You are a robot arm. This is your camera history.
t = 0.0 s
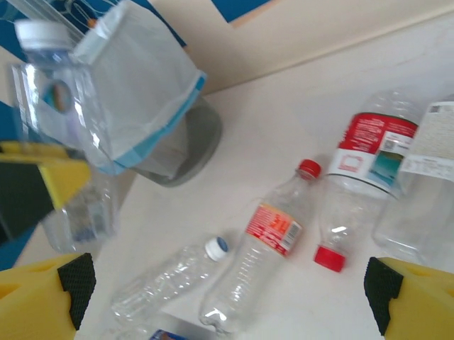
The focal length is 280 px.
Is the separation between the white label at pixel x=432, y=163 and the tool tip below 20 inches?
yes

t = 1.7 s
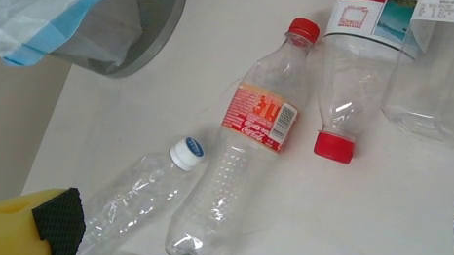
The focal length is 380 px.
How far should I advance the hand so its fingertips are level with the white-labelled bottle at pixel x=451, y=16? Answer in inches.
7.0 inches

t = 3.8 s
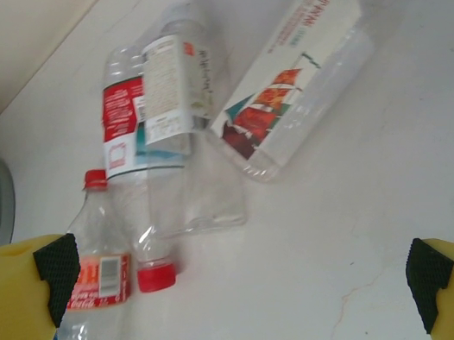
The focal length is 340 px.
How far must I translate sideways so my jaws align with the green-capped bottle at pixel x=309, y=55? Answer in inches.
1.5 inches right

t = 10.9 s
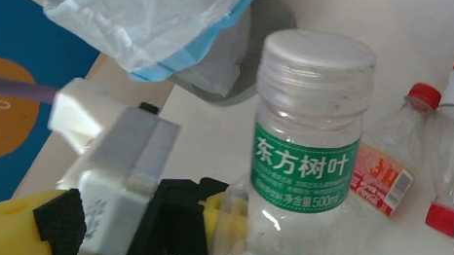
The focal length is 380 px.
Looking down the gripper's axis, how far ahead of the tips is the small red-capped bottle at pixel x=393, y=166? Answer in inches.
7.6 inches

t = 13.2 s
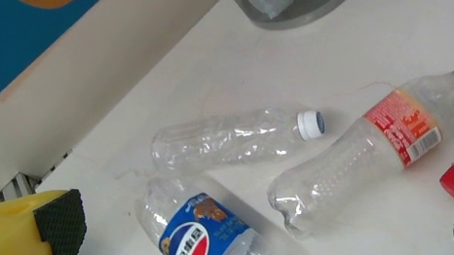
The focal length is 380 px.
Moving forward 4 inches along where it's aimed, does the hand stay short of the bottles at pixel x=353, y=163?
yes

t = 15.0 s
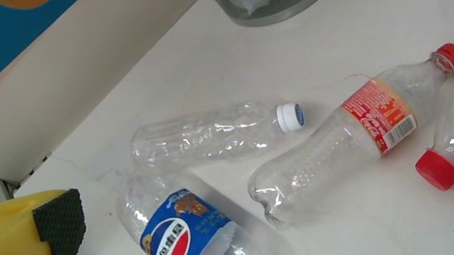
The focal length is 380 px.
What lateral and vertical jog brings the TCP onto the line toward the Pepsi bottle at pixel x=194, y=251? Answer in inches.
2.6 inches left, then 8.9 inches down

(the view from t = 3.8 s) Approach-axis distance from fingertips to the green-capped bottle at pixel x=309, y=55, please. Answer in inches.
5.1 inches

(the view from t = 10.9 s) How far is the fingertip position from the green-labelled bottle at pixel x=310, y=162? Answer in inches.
1.5 inches

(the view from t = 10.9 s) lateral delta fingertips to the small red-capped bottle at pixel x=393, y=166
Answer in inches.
4.3 inches right

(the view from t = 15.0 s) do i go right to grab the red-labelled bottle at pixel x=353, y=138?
yes

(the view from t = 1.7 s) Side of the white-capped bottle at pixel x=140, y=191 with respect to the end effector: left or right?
left

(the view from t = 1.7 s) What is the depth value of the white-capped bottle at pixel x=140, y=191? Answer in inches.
15.7 inches

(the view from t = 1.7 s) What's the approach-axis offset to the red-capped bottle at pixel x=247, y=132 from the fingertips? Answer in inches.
7.9 inches

